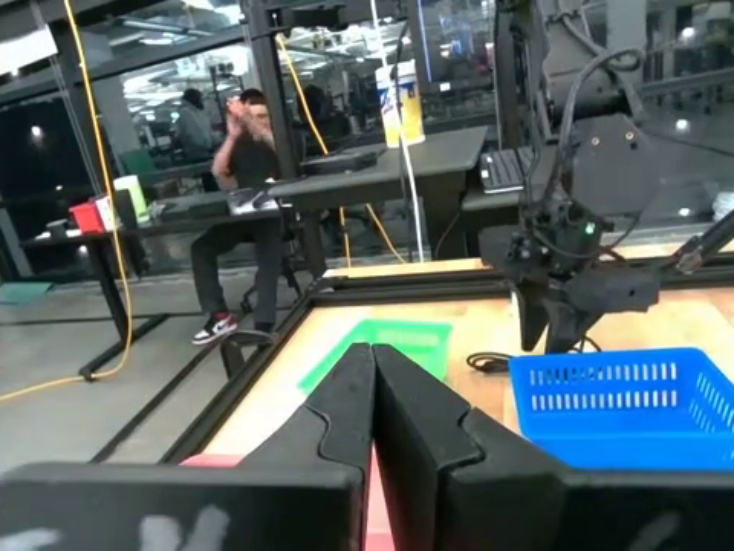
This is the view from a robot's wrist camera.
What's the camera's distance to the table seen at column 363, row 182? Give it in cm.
I'd estimate 107.6cm.
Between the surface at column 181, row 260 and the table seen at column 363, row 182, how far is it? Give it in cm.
About 323.9cm apart.
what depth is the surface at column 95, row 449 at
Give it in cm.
It's roughly 206.0cm from the lens.
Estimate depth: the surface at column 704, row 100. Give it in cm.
It's about 341.8cm away.
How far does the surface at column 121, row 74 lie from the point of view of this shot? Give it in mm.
It's roughly 3507mm from the lens.
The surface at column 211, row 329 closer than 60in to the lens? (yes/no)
no
